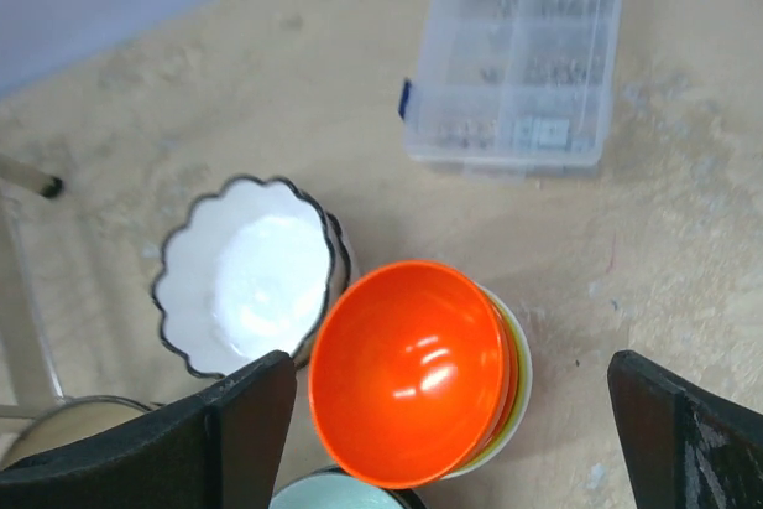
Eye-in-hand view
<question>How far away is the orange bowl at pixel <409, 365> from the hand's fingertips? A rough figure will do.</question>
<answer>Estimated at 15 cm.</answer>
